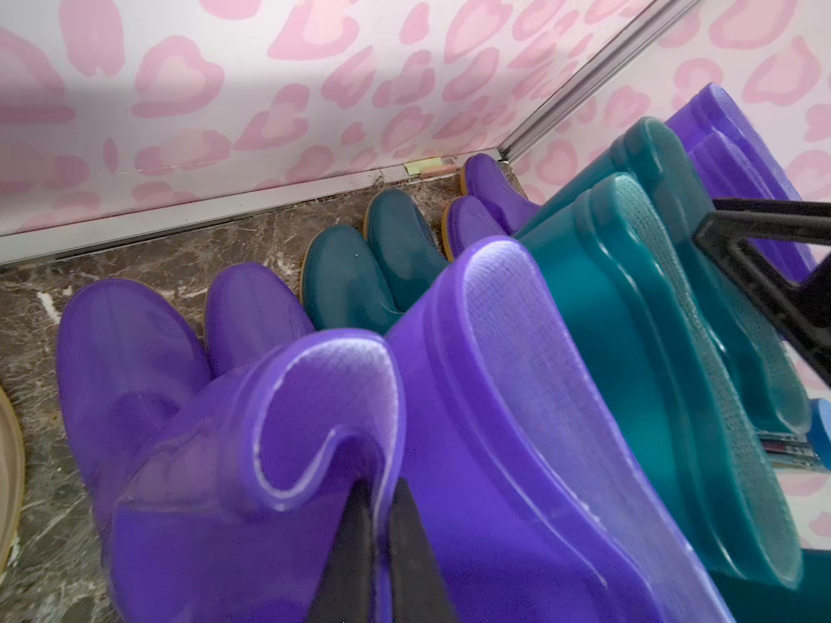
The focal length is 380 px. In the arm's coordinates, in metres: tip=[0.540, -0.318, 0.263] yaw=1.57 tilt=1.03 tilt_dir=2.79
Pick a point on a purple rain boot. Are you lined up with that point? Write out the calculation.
Purple rain boot: at (257, 317)
Spot straight below the gripper: (219, 490)
Gap right in the image ≈ 0.000 m
Gap up in the image ≈ 0.113 m
Image right, in the arm's axes = (cos(yaw), sin(yaw)) = (cos(1.57), sin(1.57)) = (0.001, 1.000)
Image up, in the arm's axes = (-sin(yaw), cos(yaw)) = (-1.000, 0.001)
Move = gap right * image right + gap up * image up = 0.000 * (0.001, 1.000) + 0.113 * (-1.000, 0.001) = (-0.113, 0.000) m
Goal = tip + move = (0.540, -0.318) + (-0.113, 0.000) = (0.427, -0.318) m
Length of the move = sqrt((-0.113)^2 + 0.000^2) = 0.113 m
Lined up (within 0.02 m)? 0.113 >= 0.02, so no
